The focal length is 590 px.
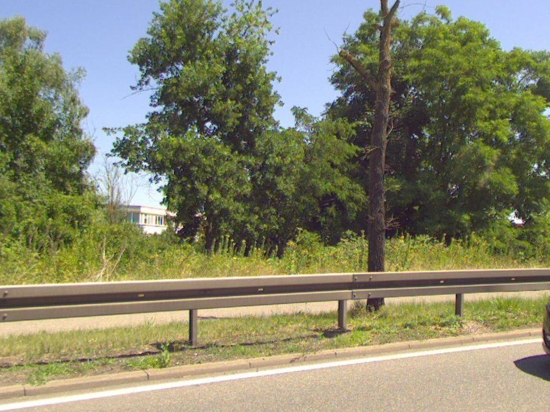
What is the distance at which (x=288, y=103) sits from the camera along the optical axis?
83.4 feet

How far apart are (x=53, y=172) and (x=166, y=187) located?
541 centimetres

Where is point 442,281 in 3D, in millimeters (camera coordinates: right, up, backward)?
(2182, -947, -7675)

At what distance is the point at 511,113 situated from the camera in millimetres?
24575

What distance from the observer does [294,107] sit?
82.6 feet

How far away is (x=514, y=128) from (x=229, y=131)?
14.5m

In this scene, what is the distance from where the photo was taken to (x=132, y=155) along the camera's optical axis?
1920cm

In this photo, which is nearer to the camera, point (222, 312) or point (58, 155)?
point (222, 312)

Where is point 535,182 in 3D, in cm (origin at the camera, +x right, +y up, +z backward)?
(1071, 94, -2437)

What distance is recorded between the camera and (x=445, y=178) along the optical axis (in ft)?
80.8

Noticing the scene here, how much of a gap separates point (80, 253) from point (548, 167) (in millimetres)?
20207

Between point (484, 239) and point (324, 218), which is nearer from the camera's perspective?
point (484, 239)

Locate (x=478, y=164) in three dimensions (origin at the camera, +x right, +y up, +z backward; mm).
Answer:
(8128, 1571, -23705)

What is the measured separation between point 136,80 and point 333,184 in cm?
901

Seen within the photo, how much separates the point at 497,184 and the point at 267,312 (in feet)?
56.5

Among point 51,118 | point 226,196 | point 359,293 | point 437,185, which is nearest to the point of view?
point 359,293

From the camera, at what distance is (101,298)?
5574 mm

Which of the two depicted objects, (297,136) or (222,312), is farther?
(297,136)

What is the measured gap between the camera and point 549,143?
79.2ft

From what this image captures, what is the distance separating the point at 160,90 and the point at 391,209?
11.1 meters

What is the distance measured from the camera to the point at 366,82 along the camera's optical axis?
8689mm

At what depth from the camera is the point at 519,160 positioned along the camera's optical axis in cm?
2454

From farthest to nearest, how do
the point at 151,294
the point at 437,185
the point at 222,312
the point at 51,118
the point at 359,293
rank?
the point at 437,185
the point at 51,118
the point at 222,312
the point at 359,293
the point at 151,294
